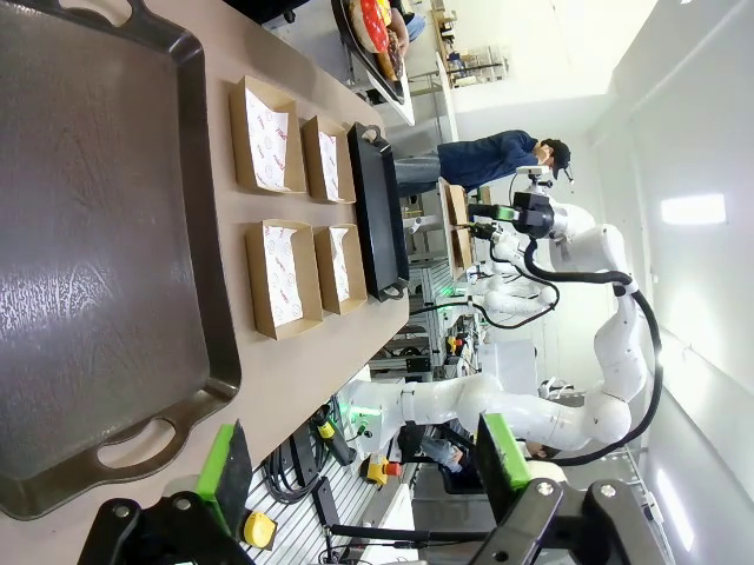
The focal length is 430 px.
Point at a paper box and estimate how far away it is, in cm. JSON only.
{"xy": [331, 270], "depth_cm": 67.3}
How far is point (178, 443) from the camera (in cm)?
31.8
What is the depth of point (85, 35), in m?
0.257
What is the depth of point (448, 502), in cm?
387.1
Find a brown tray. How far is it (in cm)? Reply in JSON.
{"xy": [119, 340], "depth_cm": 30.0}
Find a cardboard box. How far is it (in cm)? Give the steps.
Position in the image: (302, 241)
Edges: (277, 221), (291, 335)
Span in the image = √((291 − 277)² + (335 − 221)²) = 115 px
Physical span ≈ 15.4 cm
Distance from the camera = focal length × physical span / span in the image = 430 × 15.4 / 115 = 57.6 cm
